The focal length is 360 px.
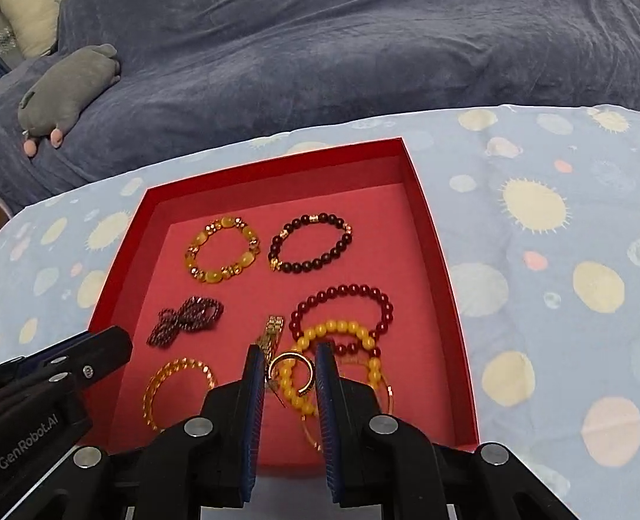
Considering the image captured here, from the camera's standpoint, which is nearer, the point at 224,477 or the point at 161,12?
the point at 224,477

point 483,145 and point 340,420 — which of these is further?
point 483,145

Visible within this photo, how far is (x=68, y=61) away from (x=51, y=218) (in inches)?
34.38

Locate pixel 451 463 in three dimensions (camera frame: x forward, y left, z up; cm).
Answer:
(7.0, -3.1, -4.6)

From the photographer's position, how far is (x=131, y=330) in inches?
10.57

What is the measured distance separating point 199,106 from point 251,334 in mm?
724

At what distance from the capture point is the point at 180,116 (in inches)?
31.59

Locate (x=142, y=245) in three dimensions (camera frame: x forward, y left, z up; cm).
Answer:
(30.2, 16.0, 1.4)

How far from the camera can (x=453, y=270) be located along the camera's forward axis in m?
0.253

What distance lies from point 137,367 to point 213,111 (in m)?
0.707

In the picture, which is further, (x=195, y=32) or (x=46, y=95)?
(x=195, y=32)

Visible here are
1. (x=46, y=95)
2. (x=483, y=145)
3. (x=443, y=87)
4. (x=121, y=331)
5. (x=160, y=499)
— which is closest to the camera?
(x=160, y=499)

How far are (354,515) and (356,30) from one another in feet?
3.094

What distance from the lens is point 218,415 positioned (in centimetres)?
8.3

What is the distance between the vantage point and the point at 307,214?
320 millimetres

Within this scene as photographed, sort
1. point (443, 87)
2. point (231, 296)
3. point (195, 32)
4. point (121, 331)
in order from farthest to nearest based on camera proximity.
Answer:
1. point (195, 32)
2. point (443, 87)
3. point (231, 296)
4. point (121, 331)

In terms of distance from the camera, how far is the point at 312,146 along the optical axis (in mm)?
395

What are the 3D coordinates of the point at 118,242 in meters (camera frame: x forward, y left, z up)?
(0.364, 0.225, 0.020)

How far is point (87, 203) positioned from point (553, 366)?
0.569m

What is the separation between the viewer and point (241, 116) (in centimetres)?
79.3

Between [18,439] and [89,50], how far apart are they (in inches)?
55.05

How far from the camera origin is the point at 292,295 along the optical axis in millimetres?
267

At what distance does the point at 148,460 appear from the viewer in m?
0.061
